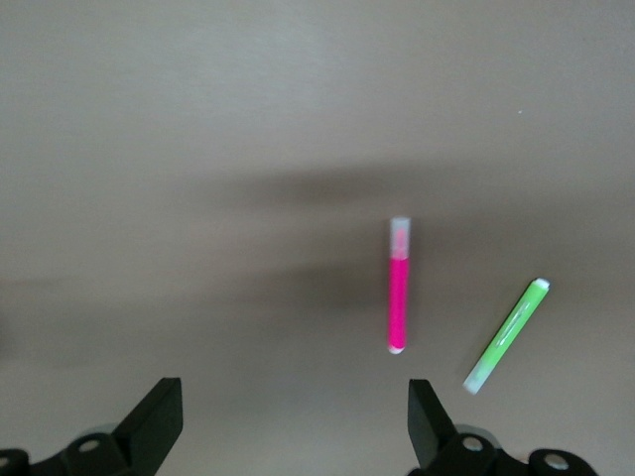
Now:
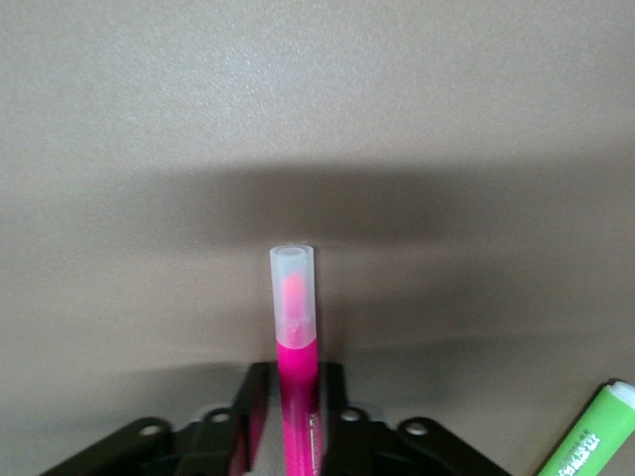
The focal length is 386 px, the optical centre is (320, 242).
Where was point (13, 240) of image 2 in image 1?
[286, 216]
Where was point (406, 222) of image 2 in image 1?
[447, 207]
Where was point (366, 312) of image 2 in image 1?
[429, 246]
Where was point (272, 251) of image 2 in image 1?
[393, 219]
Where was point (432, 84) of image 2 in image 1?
[460, 153]
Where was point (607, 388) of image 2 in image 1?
[533, 282]
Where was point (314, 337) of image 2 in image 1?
[408, 256]
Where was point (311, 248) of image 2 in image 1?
[408, 218]
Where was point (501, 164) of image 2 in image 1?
[487, 183]
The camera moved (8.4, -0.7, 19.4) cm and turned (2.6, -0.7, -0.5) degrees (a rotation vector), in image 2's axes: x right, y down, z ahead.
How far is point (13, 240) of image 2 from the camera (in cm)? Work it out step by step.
Match in image 1: (286, 216)
Lens distortion: small
Without the rotation = (286, 216) rotated by (-2.6, 0.7, 0.5) degrees = (291, 233)
Disparity in x = 291 − 13 = 278 px
Pixels from centre = 291 − 320 = -29 px
Depth = (focal length × move right − pixels from centre × move ahead) / disparity = (386 × 8.4 − (-29) × 19.4) / 278 = (3242.4 − (-562.6)) / 278 = 3805 / 278 = 13.7 cm
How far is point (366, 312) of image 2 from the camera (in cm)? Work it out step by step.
Match in image 1: (429, 246)
Lens distortion: small
Without the rotation = (429, 246) rotated by (-2.6, 0.7, 0.5) degrees = (434, 265)
Disparity in x = 434 − 366 = 68 px
Pixels from centre = 434 − 320 = 114 px
Depth = (focal length × move right − pixels from centre × move ahead) / disparity = (386 × 8.4 − 114 × 19.4) / 68 = (3242.4 − 2211.6) / 68 = 1030.8 / 68 = 15.2 cm
